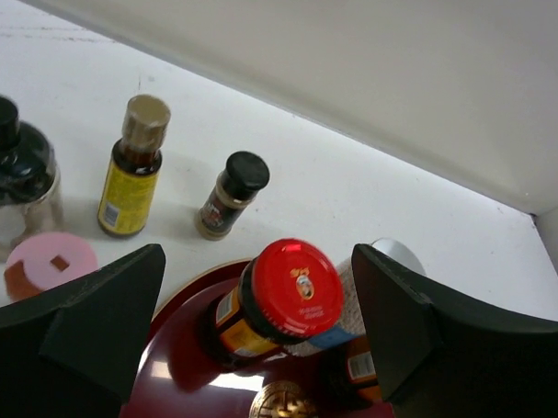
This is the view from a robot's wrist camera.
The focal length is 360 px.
<question>The point at (251,63) or the slim yellow bottle, which one's closer?</question>
<answer>slim yellow bottle</answer>
<question>Guess how far the point at (391,272) is from the lens. (Unit: cm)</question>
<answer>10.6</answer>
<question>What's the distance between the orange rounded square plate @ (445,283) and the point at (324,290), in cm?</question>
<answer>Not found.</answer>
<question>Give the pixel coordinates of a red-capped jar.</question>
<answer>(291,290)</answer>
